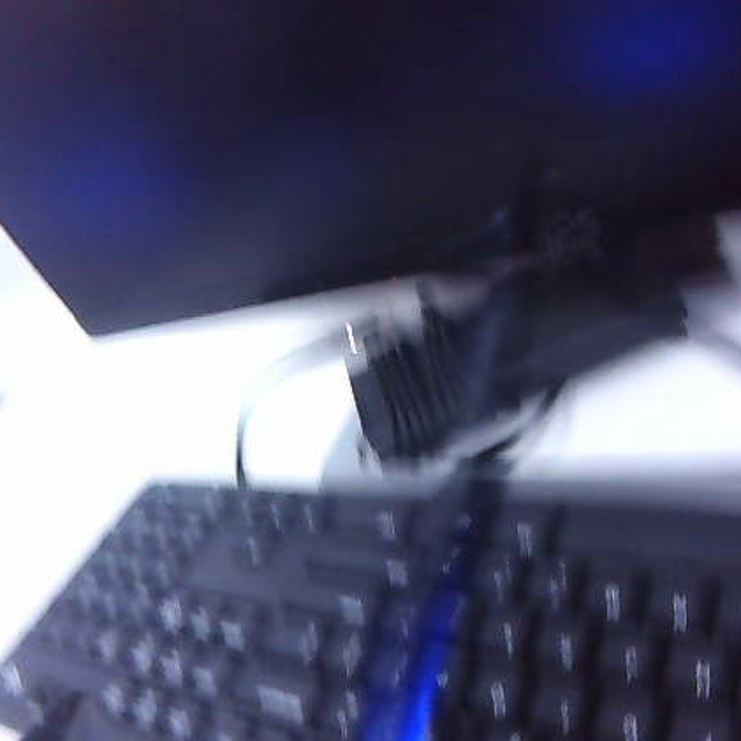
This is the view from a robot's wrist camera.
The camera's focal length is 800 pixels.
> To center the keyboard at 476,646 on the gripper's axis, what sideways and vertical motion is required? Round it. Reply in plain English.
To center the keyboard at 476,646 on the tool axis, the gripper moves 5 centimeters to the right and 12 centimeters down.
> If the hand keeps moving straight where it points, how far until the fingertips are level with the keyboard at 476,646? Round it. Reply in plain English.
The forward distance from the fingertips along the tool axis to the keyboard at 476,646 is 11 centimeters.
